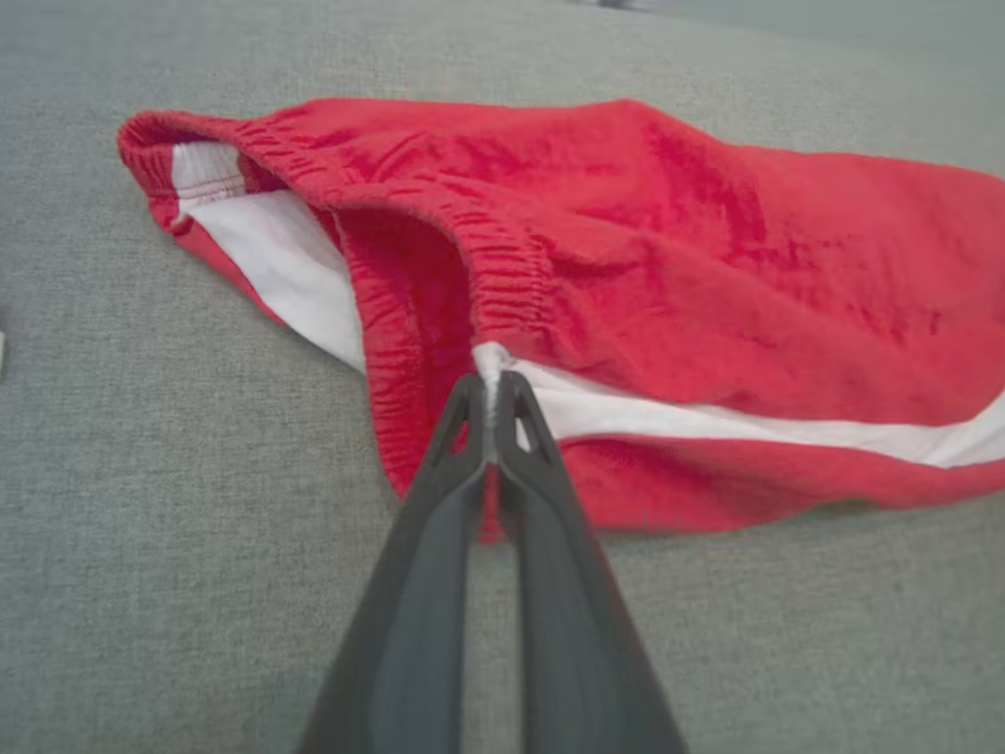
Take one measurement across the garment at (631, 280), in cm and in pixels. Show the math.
Actual size ~ 14.8 cm
Endpoints: (630, 527), (632, 101)
Size in the image = sqrt((632 - 630)**2 + (527 - 101)**2) = 426 px
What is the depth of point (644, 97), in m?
0.27
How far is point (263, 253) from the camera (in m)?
0.17
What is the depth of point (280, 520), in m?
0.14
